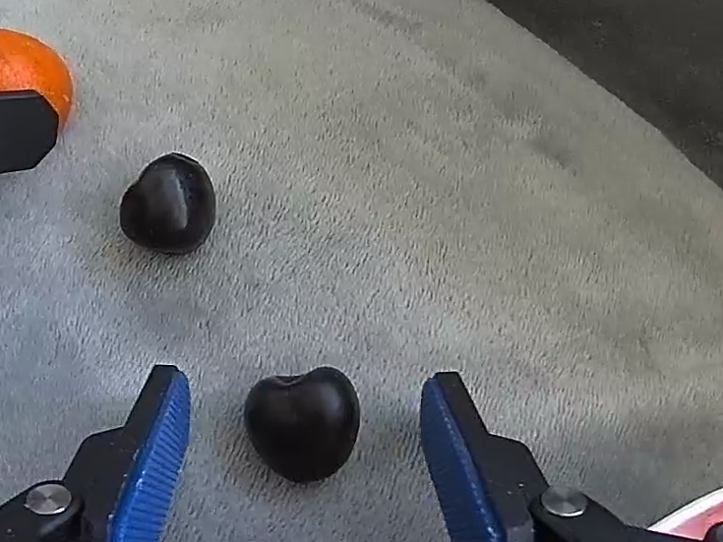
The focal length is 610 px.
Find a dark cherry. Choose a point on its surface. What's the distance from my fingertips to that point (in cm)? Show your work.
Where the fingertips would meet: pixel (303, 397), depth ≈ 12.9 cm
Dark cherry: pixel (300, 423), depth ≈ 11.2 cm
Forward = object depth − fingertip depth = 11.2 − 12.9 = -1.7 cm
Right of the fingertips ≈ -0.1 cm
Down from the fingertips ≈ 0.0 cm
Distance = √(forward² + right² + down²) = √((-1.7)² + (-0.1)² + 0.0²) = 1.7 cm
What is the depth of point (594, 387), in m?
0.131
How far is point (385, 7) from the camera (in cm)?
18.5
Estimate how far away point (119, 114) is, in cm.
16.2
